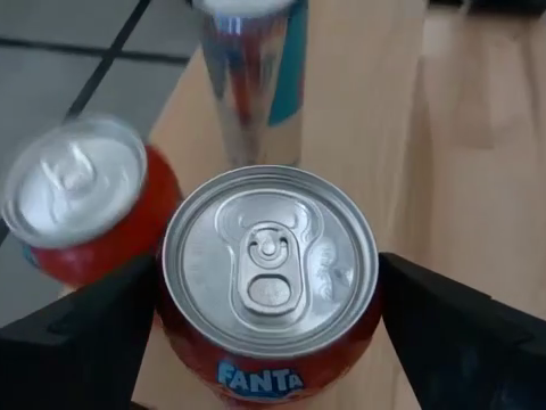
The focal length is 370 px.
1. what's the real distance the point at (323, 121) to the point at (174, 163)
I need it in centimetres. Number only.
11.8
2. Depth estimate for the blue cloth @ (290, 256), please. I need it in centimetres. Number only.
Not found.
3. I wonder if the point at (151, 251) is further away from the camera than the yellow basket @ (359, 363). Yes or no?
Not in view.
4. Report the depth value at the orange Fanta can @ (267, 273). I need it in centimetres. Number only.
8.9
